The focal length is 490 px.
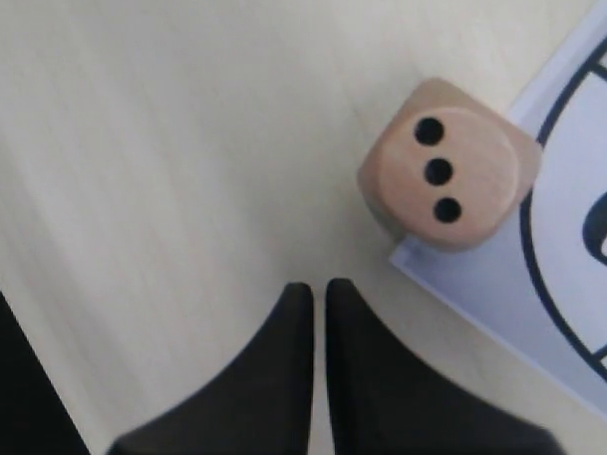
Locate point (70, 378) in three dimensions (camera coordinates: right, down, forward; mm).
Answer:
(-77, 50, 165)

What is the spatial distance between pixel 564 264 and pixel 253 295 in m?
0.083

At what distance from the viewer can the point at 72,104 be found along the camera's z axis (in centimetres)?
14.3

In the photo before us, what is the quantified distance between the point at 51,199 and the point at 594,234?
0.152 meters

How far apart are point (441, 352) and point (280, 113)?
0.078 meters

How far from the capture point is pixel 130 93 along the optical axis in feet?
0.454

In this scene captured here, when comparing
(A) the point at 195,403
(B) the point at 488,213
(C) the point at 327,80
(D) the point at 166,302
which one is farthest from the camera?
(D) the point at 166,302

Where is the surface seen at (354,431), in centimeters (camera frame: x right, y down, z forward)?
(0.7, 2.7, 6.7)

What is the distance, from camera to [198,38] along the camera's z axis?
0.131 meters

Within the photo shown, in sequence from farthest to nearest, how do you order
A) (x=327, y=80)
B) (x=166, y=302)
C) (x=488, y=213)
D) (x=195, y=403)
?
(x=166, y=302), (x=327, y=80), (x=488, y=213), (x=195, y=403)

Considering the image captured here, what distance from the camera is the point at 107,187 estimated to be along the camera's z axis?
14.7 cm

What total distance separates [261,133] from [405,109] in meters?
0.047

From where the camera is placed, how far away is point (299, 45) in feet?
0.414

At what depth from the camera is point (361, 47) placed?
0.123 metres

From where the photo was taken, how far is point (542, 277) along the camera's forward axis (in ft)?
0.416

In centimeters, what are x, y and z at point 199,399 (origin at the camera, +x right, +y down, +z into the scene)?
(-1.4, 2.3, 6.9)

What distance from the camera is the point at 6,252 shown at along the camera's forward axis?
0.522ft

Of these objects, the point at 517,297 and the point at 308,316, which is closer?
the point at 308,316

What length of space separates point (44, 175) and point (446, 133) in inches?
4.72

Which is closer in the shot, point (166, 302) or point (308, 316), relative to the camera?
point (308, 316)

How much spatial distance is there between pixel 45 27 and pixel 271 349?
118mm

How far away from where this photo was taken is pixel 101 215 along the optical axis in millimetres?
149

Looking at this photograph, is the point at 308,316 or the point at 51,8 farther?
the point at 51,8
